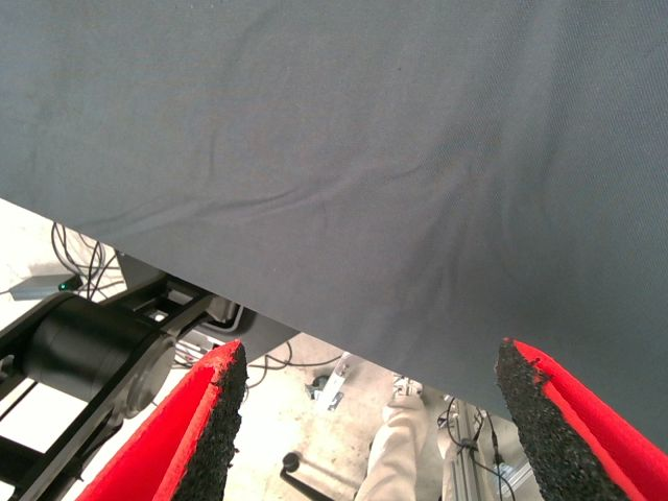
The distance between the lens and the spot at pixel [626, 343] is 23 centimetres.
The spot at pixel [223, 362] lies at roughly 9 centimetres from the camera.
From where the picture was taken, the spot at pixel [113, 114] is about 24 centimetres away.
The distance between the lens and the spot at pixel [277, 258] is 26 centimetres.
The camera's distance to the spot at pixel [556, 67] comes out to 19 centimetres.
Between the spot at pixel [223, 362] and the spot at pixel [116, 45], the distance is 22 centimetres.
